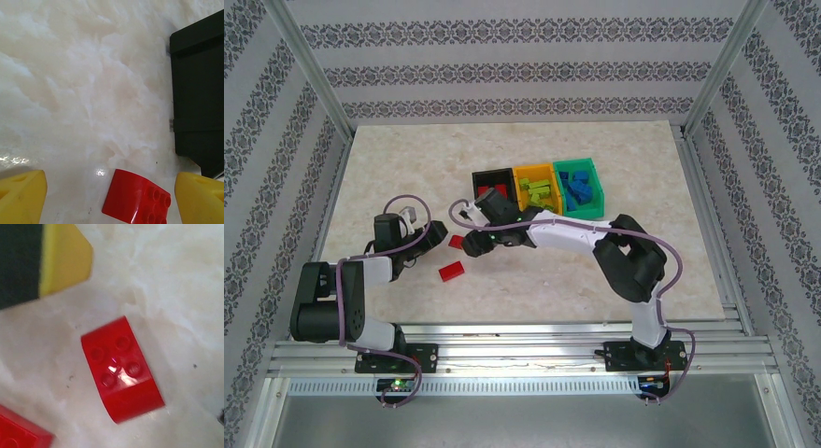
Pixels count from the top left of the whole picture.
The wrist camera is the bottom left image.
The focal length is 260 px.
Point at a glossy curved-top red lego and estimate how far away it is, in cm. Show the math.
Position in the image: (121, 369)
Edge pixels: (101, 327), (139, 415)
Size in the image = √((139 - 101)² + (415 - 327)²) = 96 px
True size ≈ 5.8 cm
Depth = focal length · true size / size in the image = 260 · 5.8 / 96 = 15.7 cm
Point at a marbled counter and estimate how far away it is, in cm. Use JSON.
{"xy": [218, 289], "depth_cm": 15.8}
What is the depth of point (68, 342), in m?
0.183
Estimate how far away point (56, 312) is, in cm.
19.1
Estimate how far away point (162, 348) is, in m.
0.162
